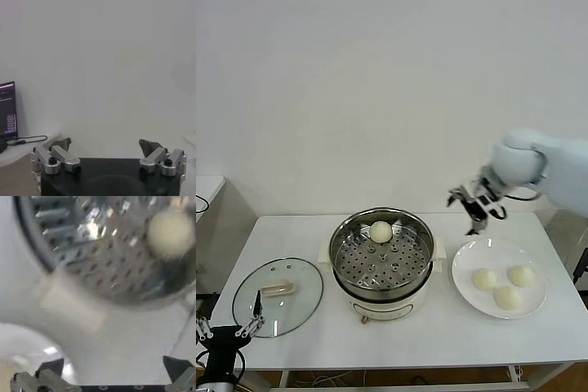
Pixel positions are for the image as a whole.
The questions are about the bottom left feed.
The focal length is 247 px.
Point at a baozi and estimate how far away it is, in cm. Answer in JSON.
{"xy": [170, 232], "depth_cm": 35.3}
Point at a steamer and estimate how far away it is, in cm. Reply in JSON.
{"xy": [109, 232], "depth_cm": 35.6}
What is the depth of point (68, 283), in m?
0.277
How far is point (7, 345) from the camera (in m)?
0.433
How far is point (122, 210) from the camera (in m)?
0.362
